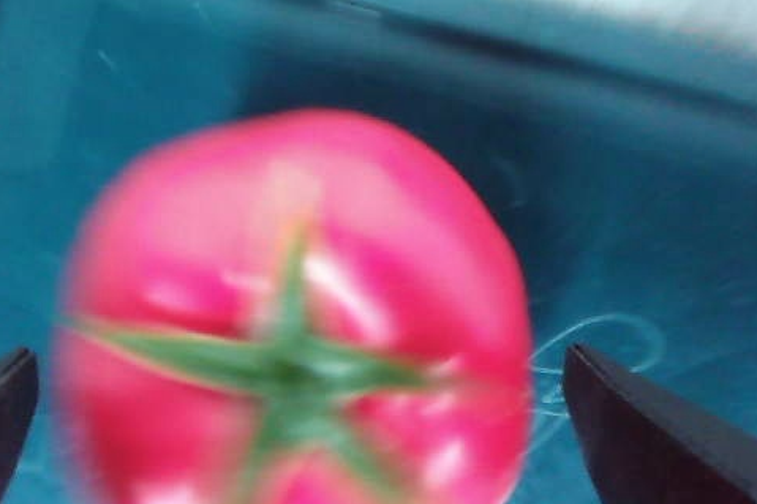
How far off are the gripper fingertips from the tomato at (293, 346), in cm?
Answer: 2.8 centimeters
